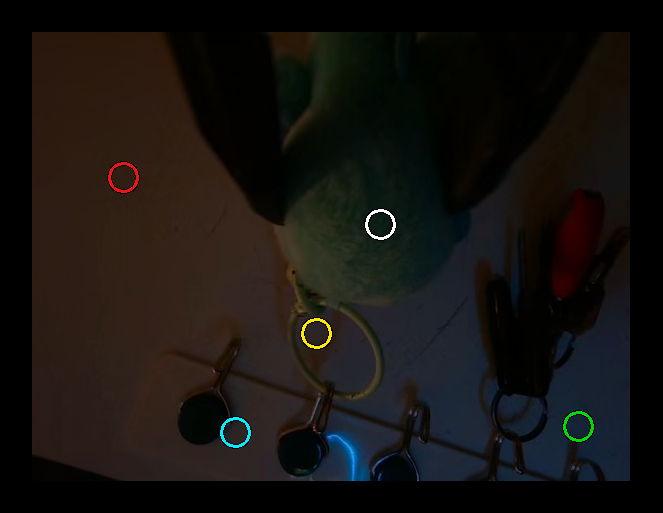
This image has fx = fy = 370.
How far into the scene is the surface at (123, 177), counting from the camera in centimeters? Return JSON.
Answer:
{"answer_cm": 16.8}
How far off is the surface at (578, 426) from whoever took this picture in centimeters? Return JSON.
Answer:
{"answer_cm": 18.2}
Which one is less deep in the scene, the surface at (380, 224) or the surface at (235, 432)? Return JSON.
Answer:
{"answer": "surface at (380, 224)"}
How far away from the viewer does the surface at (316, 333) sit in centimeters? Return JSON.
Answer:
{"answer_cm": 17.6}
